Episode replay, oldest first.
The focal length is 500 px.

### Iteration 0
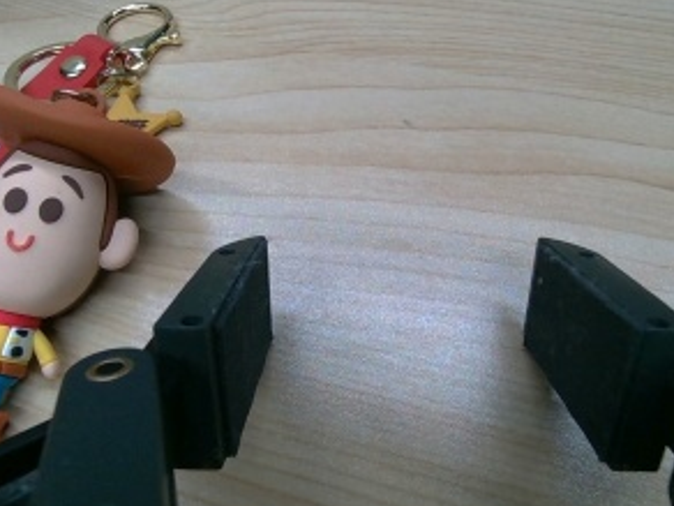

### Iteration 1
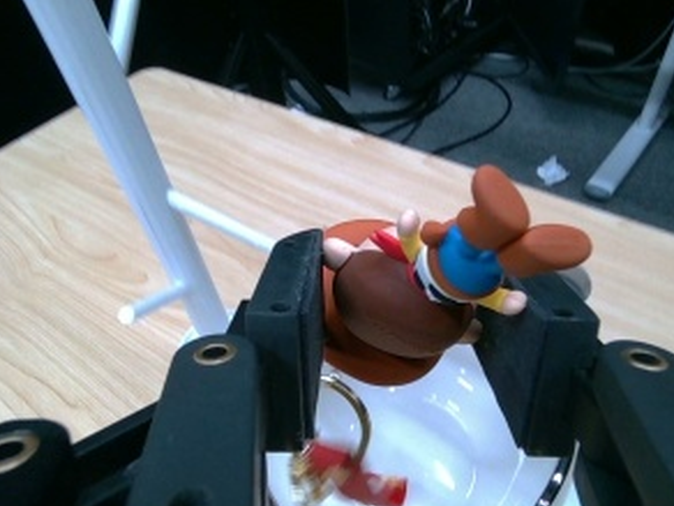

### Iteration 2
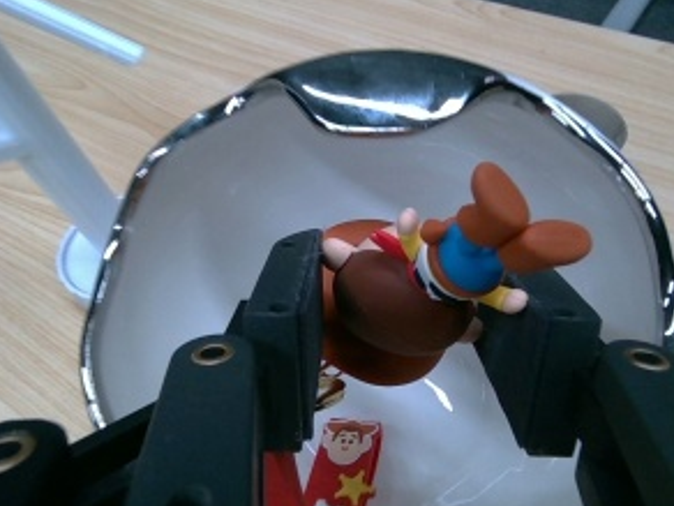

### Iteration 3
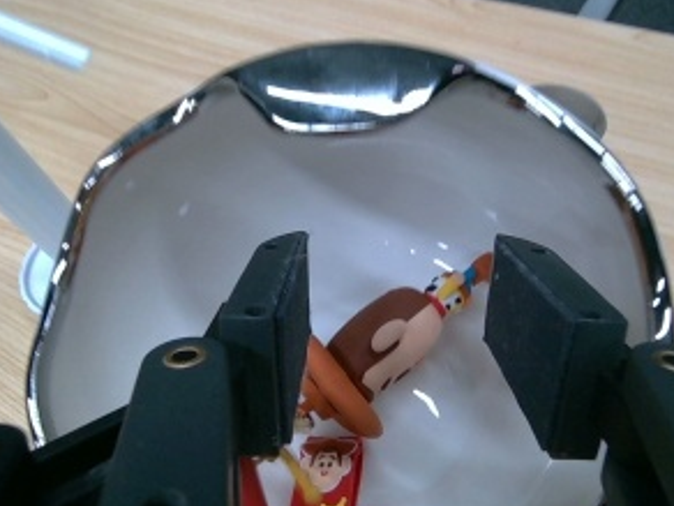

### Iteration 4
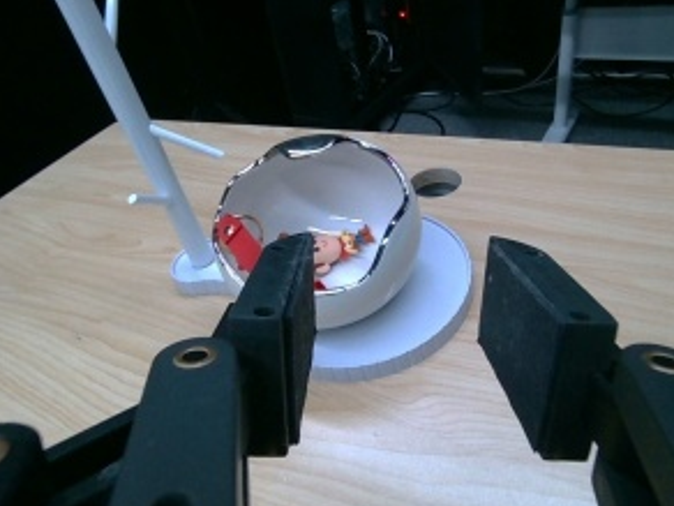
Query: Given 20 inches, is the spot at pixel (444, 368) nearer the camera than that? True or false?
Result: True.
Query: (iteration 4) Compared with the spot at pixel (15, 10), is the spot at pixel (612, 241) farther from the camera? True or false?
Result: False.
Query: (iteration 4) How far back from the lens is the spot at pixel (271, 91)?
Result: 65.1 inches.
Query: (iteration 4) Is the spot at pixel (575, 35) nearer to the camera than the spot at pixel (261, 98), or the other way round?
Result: The spot at pixel (575, 35).
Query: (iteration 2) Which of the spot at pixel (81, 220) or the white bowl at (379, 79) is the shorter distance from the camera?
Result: The white bowl at (379, 79).
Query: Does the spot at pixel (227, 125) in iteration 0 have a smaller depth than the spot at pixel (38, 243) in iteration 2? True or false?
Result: True.
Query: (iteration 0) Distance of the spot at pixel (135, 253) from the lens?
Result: 4.7 inches.
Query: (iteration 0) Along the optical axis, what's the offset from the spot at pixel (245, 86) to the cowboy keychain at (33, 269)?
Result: -2.0 inches.
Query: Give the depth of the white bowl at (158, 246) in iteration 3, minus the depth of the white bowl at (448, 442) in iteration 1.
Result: -4.5 inches.
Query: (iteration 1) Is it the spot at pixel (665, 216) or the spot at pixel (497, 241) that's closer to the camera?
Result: The spot at pixel (497, 241).
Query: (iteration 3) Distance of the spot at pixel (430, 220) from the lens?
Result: 6.3 inches.
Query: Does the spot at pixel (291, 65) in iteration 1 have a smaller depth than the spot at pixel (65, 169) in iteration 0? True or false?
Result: False.
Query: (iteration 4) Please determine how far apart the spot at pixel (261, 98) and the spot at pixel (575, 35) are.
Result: 38.8 inches.
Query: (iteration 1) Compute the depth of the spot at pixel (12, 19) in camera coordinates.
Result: 36.3 inches.
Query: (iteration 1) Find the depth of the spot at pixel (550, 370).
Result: 3.0 inches.
